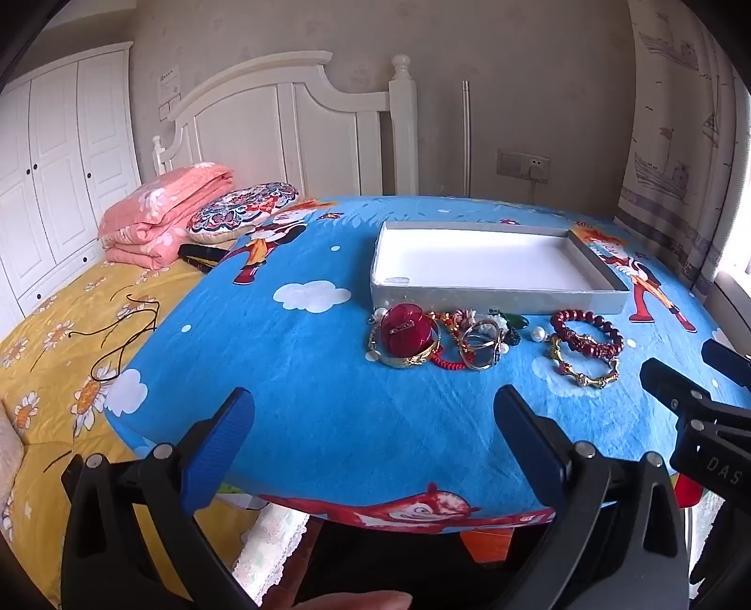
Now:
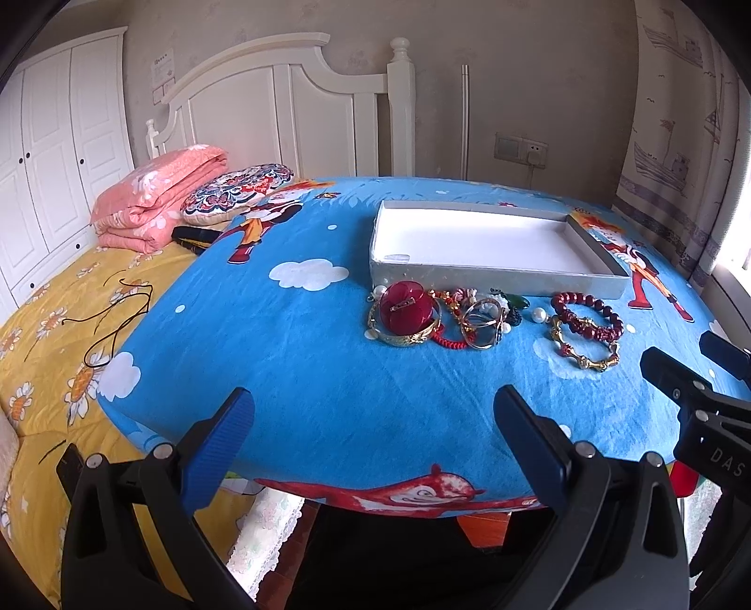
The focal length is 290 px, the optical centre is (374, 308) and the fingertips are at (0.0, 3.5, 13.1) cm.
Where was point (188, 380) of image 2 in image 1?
[193, 397]
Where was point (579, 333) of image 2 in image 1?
[578, 351]
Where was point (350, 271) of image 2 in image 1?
[352, 293]
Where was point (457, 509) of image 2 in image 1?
[457, 525]
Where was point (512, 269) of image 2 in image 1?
[511, 289]
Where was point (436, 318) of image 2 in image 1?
[435, 339]
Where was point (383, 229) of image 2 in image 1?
[384, 252]
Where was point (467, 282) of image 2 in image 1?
[466, 303]
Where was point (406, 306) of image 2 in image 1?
[405, 328]
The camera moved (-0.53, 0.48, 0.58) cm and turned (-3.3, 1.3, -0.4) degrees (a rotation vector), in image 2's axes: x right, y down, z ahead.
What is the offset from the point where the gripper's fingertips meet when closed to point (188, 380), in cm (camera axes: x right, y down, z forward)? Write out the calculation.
Match in image 1: (193, 397)
Lens distortion: too large to triangulate
Depth ~ 19.7 cm
Right of the camera ~ -15.2 cm
Down from the camera ~ 5.8 cm
From the fingertips = (right, down, depth) - fingertips = (-15.2, 5.8, 19.7) - (0.0, 3.5, 13.1) = (-15.2, 2.3, 6.6) cm
Between the fingers? no
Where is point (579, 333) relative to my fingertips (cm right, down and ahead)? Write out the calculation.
Match in image 1: (578, 351)
Lens distortion: too large to triangulate
Depth ~ 20.5 cm
Right of the camera ~ 17.8 cm
Down from the camera ~ 2.2 cm
From the fingertips = (right, down, depth) - fingertips = (17.8, 2.2, 20.5) - (0.0, 3.5, 13.1) = (17.8, -1.3, 7.4) cm
Between the fingers? no
